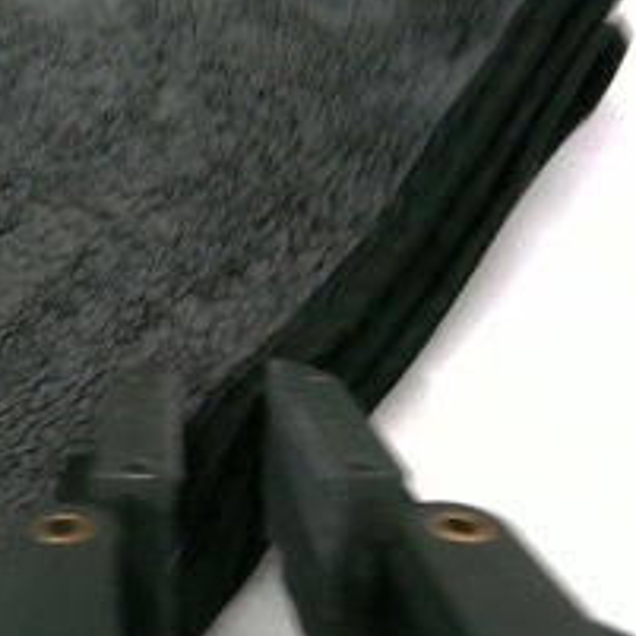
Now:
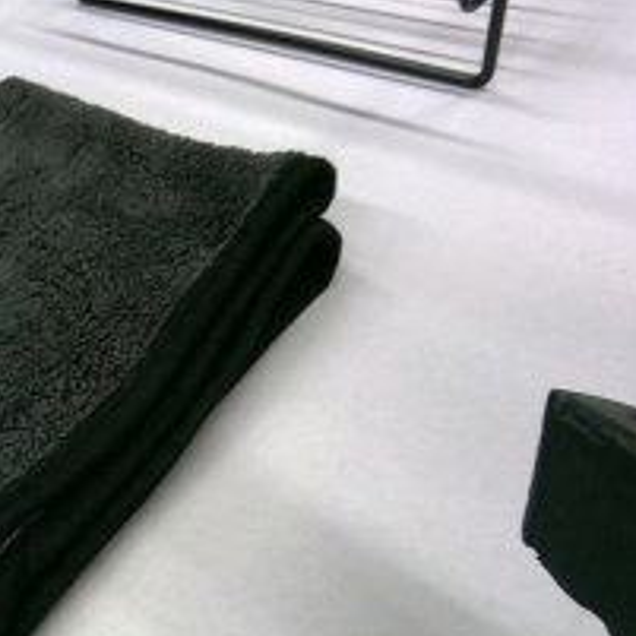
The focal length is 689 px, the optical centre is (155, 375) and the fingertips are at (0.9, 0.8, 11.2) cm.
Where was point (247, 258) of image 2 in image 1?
[533, 62]
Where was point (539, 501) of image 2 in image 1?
out of view
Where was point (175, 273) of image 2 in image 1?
[412, 96]
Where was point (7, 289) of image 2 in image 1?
[182, 124]
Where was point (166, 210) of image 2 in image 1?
[378, 16]
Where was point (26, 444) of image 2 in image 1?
[250, 315]
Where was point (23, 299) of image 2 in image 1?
[208, 133]
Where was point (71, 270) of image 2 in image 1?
[265, 96]
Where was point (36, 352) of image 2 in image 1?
[241, 200]
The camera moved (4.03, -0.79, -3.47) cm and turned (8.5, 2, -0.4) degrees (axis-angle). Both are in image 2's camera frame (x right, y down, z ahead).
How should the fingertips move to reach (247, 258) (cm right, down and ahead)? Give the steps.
Match in image 1: (533, 62)
Lens distortion: small
Without the rotation = (533, 62) rotated by (-8.5, -2, 0.4) degrees = (485, 185)
Parallax in x = 485 - 247 = 238 px
Pixels from centre = 485 - 155 = 330 px
Depth = (focal length · move right - pixels from centre · move ahead) / parallax = (689 · 4.03 - 330 · (-3.47)) / 238 = (2776.67 - (-1145.1)) / 238 = 3921.77 / 238 = 16.5 cm
Right of the camera = (x - centre x) · depth / focal length = (247 - 155) · 16.5 / 689 = 2.2 cm
Down from the camera = (y - centre y) · depth / focal length = (258 - 375) · 16.5 / 689 = -2.8 cm
Offset = (right, down, depth) - fingertips = (2.2, -2.8, 16.5) - (0.9, 0.8, 11.2) = (1.3, -3.6, 5.3) cm
Between the fingers? no
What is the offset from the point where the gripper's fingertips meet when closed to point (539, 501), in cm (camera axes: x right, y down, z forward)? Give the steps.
Match in image 1: out of view, so can't triangulate
Depth by eye ≈ 9.2 cm
Right of the camera = (x - centre x) · depth / focal length = (539 - 155) · 9.2 / 689 = 5.1 cm
Down from the camera = (y - centre y) · depth / focal length = (501 - 375) · 9.2 / 689 = 1.7 cm
Offset = (right, down, depth) - fingertips = (5.1, 1.7, 9.2) - (0.9, 0.8, 11.2) = (4.2, 0.9, -2.0) cm
Between the fingers? maybe
